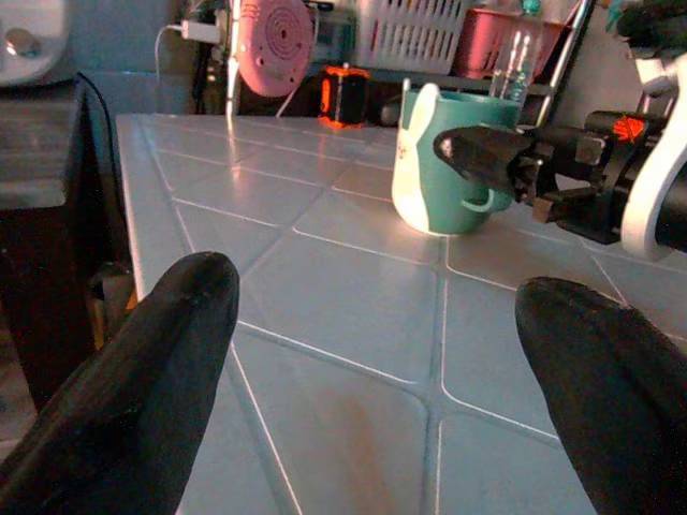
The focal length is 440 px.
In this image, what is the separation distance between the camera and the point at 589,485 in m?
0.07

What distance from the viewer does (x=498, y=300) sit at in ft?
0.80

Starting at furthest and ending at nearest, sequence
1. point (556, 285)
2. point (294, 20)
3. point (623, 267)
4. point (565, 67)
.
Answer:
point (565, 67), point (294, 20), point (623, 267), point (556, 285)

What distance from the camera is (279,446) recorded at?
0.14 meters

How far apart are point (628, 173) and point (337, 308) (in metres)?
0.15

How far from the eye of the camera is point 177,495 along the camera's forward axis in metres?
0.07

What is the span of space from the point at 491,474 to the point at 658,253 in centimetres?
13.2

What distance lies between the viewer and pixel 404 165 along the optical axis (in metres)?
0.32

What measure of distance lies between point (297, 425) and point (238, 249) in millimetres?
137

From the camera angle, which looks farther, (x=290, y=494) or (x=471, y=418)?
(x=471, y=418)

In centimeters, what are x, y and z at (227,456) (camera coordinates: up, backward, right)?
(-6.4, -14.0, -3.8)

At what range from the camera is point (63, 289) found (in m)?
0.38

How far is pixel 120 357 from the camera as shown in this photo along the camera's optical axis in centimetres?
6.3

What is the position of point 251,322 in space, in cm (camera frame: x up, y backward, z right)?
(-3.0, -20.4, -4.4)

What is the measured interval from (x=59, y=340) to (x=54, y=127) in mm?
243

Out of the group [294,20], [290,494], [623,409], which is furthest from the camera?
[294,20]

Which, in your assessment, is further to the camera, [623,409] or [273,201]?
[273,201]

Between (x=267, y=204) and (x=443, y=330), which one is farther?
(x=267, y=204)

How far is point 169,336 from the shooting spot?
6.8 cm

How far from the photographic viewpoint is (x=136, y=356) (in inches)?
2.49

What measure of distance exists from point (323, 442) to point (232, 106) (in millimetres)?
627

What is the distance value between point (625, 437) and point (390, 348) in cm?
13.5

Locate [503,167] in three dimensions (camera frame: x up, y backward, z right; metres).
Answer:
(0.045, -0.219, 0.079)
